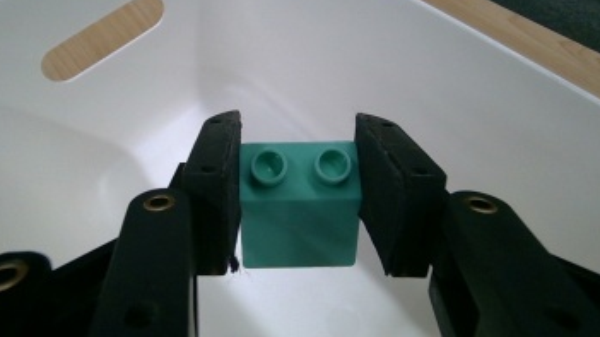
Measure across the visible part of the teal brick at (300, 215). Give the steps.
Actual size ~ 3.7 cm
Edges: (299, 143), (301, 266)
Apparent size = sqrt((301 - 299)**2 + (266 - 143)**2) = 123 px
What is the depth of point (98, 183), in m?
0.27
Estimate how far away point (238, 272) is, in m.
0.24
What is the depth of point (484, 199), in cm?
7.1
